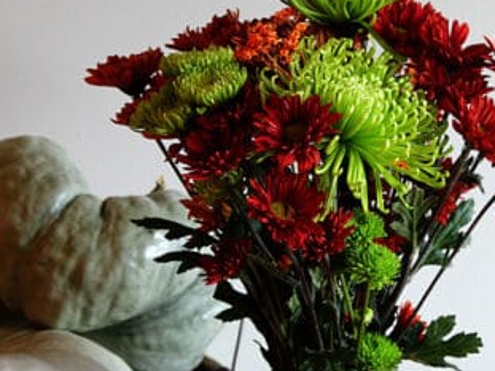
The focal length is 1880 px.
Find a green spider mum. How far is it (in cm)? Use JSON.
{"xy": [371, 121], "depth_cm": 147.6}
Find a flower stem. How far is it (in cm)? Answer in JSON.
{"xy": [457, 249], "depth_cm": 163.7}
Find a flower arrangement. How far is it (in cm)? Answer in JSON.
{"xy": [338, 163], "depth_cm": 148.4}
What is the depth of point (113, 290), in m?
1.844
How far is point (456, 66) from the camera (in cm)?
154.2
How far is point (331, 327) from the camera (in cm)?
160.6
